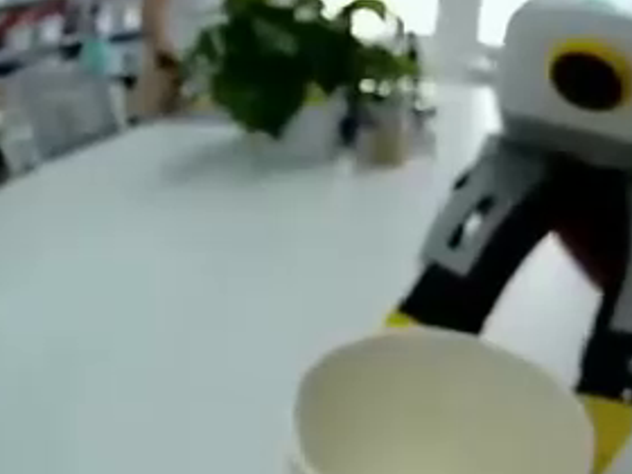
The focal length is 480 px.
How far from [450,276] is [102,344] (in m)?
0.32

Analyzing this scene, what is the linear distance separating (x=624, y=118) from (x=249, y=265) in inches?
15.69

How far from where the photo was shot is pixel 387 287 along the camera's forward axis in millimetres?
427

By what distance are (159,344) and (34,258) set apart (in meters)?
0.30

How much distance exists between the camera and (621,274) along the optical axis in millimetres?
135

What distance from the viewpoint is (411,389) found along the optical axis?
13.5cm

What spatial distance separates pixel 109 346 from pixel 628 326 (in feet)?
1.22

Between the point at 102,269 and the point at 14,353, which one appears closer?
the point at 14,353

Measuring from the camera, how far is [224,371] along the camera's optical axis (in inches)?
13.23

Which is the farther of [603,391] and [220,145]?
[220,145]

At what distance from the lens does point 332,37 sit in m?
0.68

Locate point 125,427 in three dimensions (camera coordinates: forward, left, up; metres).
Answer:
(0.288, 0.134, -0.120)

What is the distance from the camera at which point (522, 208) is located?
164 mm

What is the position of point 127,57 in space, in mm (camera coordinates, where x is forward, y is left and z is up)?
(4559, 2044, 1910)

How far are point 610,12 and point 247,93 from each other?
2.153 ft

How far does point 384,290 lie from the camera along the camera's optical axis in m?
0.42

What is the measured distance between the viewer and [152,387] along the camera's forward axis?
1.067 feet

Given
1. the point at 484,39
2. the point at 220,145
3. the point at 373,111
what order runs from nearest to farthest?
the point at 373,111, the point at 220,145, the point at 484,39

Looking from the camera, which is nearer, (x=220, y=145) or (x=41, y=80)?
(x=220, y=145)

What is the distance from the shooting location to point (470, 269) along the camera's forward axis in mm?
160

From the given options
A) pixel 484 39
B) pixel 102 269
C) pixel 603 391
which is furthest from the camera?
pixel 484 39

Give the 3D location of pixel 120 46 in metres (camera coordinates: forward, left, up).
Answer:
(4.412, 2.080, 1.989)

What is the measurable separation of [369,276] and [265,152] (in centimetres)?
46.6
